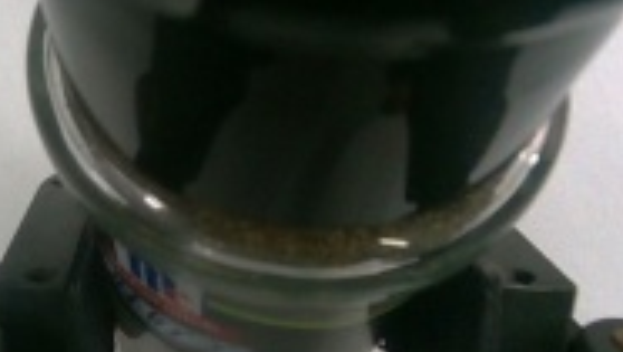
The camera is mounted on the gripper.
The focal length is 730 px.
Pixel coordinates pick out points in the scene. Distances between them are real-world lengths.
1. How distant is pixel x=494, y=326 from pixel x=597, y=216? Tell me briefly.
Looks like 8.4 centimeters.
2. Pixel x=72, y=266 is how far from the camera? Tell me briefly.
6.6 centimeters or so.
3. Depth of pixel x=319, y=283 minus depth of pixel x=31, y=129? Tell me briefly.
Estimated -8.9 centimeters.
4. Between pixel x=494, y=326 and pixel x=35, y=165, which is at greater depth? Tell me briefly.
I think pixel x=35, y=165.
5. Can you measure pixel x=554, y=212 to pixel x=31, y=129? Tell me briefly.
They're about 10.3 centimeters apart.
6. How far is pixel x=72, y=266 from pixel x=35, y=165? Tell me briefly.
About 7.8 centimeters.
